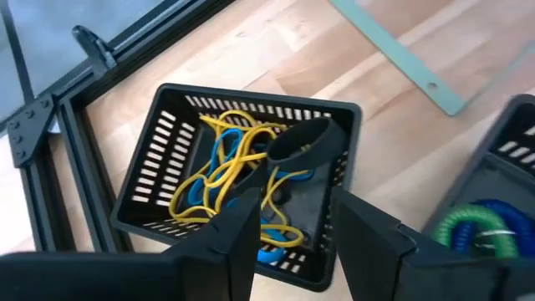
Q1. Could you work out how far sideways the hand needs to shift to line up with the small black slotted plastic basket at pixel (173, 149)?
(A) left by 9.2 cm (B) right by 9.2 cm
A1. A

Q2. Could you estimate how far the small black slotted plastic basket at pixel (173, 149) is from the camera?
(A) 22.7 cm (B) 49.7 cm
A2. A

